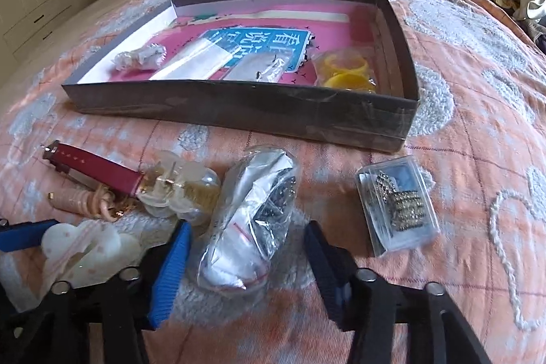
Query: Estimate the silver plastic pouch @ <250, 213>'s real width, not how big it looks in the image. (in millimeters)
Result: 35 millimeters
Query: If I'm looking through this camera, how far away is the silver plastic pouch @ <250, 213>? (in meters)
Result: 0.105 meters
